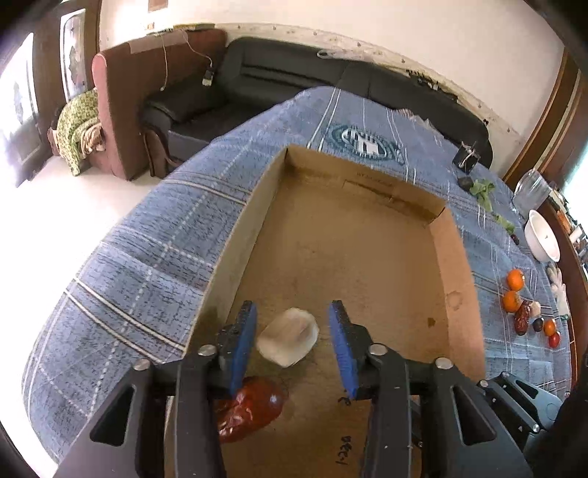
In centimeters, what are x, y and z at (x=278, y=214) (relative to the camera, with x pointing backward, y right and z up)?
(-20.7, -1.3, 3.0)

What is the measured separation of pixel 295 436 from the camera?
104 mm

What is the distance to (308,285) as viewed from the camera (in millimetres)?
170

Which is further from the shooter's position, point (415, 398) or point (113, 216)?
point (113, 216)

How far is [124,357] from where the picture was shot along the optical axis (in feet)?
0.348

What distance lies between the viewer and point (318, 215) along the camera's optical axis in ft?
0.708

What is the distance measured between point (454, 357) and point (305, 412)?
0.465 feet

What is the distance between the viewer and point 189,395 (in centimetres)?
5.4

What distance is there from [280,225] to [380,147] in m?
0.277

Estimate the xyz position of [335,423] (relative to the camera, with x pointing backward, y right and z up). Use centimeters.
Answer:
(-11.2, 2.7, -11.3)

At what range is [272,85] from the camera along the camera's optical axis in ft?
3.627

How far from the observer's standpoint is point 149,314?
12.9 cm

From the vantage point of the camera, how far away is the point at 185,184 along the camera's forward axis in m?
0.204

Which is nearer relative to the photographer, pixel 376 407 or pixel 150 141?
pixel 376 407

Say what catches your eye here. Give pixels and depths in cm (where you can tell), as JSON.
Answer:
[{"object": "red date", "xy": [254, 410], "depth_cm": 9.1}, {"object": "white bowl", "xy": [543, 241]}, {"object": "pale sugarcane chunk", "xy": [289, 340]}, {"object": "shallow cardboard box", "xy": [456, 257], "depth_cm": 19.2}, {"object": "cloth", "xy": [147, 265], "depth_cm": 14.6}]

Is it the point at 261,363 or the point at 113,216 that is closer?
the point at 261,363

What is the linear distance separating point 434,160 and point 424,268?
336mm

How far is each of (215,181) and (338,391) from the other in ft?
0.695
